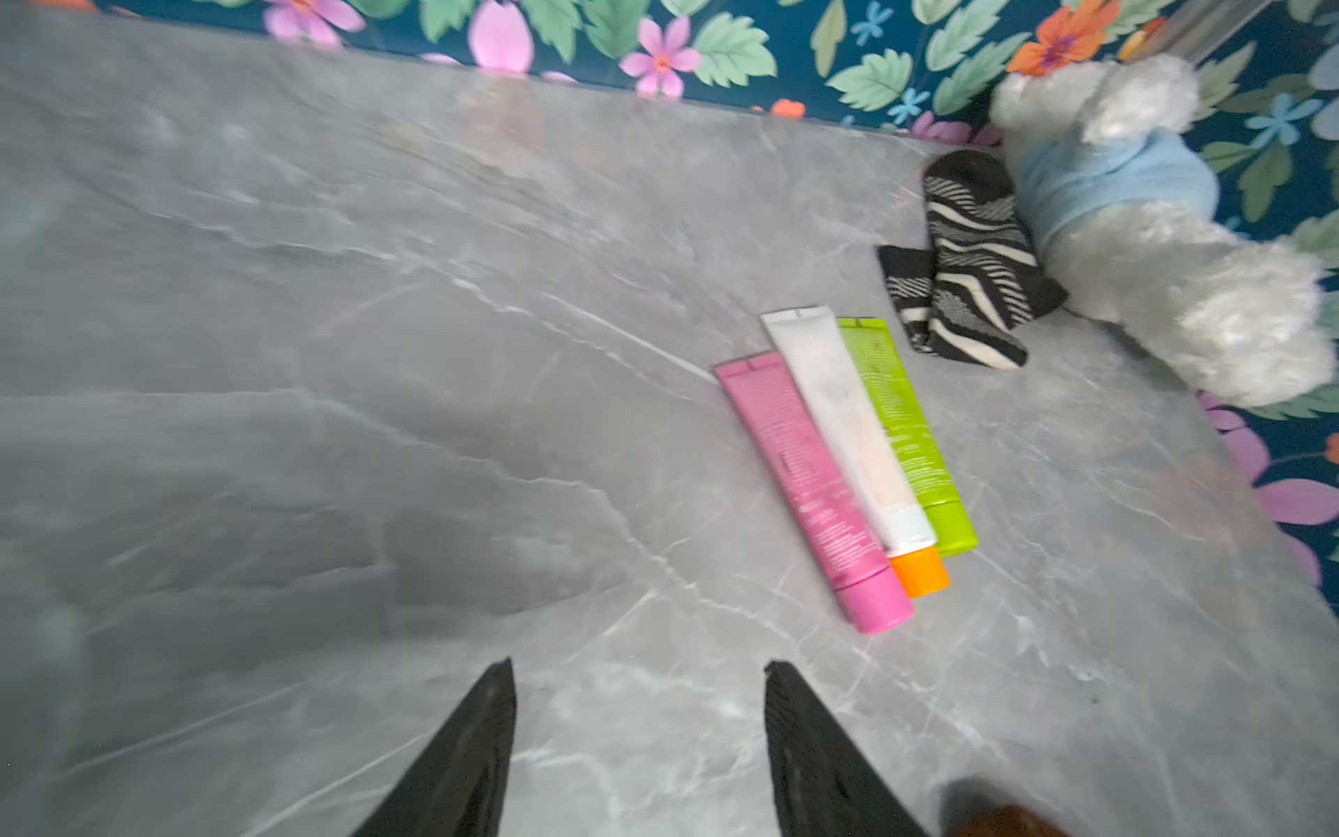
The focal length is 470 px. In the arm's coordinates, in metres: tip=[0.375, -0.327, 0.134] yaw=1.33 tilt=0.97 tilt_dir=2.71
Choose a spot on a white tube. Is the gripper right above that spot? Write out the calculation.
White tube: at (802, 329)
Where the gripper would land: (574, 682)
Offset right in the image: about 0.129 m
Offset up in the image: about 0.185 m
Image right, in the arm's axes = (cos(yaw), sin(yaw)) = (cos(1.33), sin(1.33)) = (0.238, 0.971)
Image up, in the arm's axes = (-sin(yaw), cos(yaw)) = (-0.971, 0.238)
Move = offset right * image right + offset up * image up = 0.129 * (0.238, 0.971) + 0.185 * (-0.971, 0.238) = (-0.149, 0.169) m
Goal = tip + move = (0.375, -0.327) + (-0.149, 0.169) = (0.226, -0.158) m
Length of the move = sqrt((-0.149)^2 + 0.169^2) = 0.225 m
Lined up (within 0.02 m)? 0.225 >= 0.02, so no
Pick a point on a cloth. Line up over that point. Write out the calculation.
Cloth: at (969, 289)
Where the gripper would land: (574, 682)
Offset right in the image: about 0.267 m
Offset up in the image: about 0.235 m
Image right, in the arm's axes = (cos(yaw), sin(yaw)) = (cos(1.33), sin(1.33)) = (0.238, 0.971)
Image up, in the arm's axes = (-sin(yaw), cos(yaw)) = (-0.971, 0.238)
Move = offset right * image right + offset up * image up = 0.267 * (0.238, 0.971) + 0.235 * (-0.971, 0.238) = (-0.165, 0.315) m
Goal = tip + move = (0.375, -0.327) + (-0.165, 0.315) = (0.210, -0.012) m
Length of the move = sqrt((-0.165)^2 + 0.315^2) = 0.356 m
Lined up to begin with (within 0.02 m)? 0.356 >= 0.02, so no
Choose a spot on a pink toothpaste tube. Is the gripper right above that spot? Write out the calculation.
Pink toothpaste tube: at (760, 385)
Where the gripper would land: (574, 682)
Offset right in the image: about 0.095 m
Offset up in the image: about 0.142 m
Image right, in the arm's axes = (cos(yaw), sin(yaw)) = (cos(1.33), sin(1.33)) = (0.238, 0.971)
Image up, in the arm's axes = (-sin(yaw), cos(yaw)) = (-0.971, 0.238)
Move = offset right * image right + offset up * image up = 0.095 * (0.238, 0.971) + 0.142 * (-0.971, 0.238) = (-0.115, 0.126) m
Goal = tip + move = (0.375, -0.327) + (-0.115, 0.126) = (0.260, -0.201) m
Length of the move = sqrt((-0.115)^2 + 0.126^2) = 0.171 m
Lined up (within 0.02 m)? 0.171 >= 0.02, so no
